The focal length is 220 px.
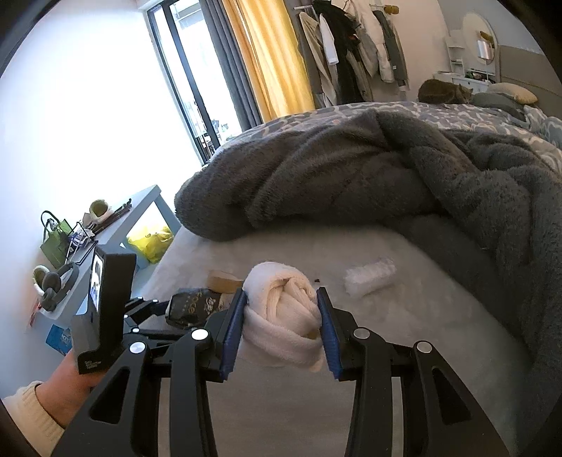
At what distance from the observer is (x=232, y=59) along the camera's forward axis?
4.373 feet

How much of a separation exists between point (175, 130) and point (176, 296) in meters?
2.199

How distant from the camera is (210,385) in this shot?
0.578ft

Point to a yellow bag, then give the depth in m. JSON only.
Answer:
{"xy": [152, 242], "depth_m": 1.169}

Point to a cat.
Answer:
[444, 91]

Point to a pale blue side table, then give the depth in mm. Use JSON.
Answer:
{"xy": [140, 210], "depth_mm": 723}

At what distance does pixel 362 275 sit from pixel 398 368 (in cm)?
16.7

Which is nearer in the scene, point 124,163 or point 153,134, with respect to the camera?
point 124,163

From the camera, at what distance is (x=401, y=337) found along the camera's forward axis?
0.176 meters

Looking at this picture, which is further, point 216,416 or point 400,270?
point 400,270

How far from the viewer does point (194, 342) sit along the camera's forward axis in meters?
0.068

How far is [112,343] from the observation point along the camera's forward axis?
0.123 m

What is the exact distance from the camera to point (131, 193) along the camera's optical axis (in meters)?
1.263

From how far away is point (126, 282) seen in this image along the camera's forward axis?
14.1 cm

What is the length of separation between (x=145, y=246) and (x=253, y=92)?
4.830ft

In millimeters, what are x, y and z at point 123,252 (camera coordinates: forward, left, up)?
(140, 127, -12)

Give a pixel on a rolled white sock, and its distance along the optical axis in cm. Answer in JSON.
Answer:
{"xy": [284, 316], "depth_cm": 9.7}

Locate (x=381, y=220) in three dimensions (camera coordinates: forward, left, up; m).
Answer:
(0.306, -0.155, 0.025)

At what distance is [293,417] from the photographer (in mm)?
140

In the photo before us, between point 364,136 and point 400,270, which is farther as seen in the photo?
point 364,136

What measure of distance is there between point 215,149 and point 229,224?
2323mm
